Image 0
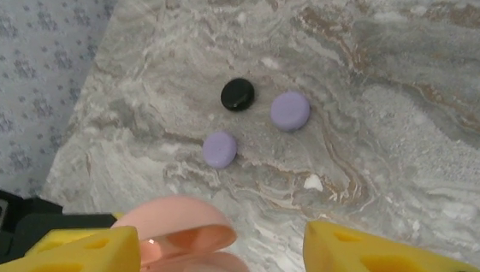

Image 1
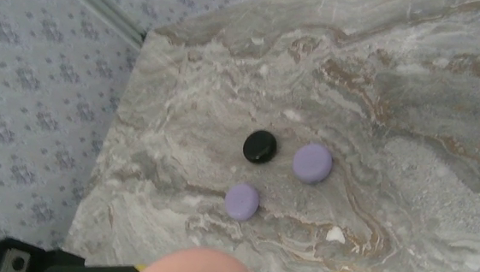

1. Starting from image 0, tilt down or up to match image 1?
Up.
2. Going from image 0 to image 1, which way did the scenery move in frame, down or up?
Down.
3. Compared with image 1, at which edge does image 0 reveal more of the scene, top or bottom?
Bottom.
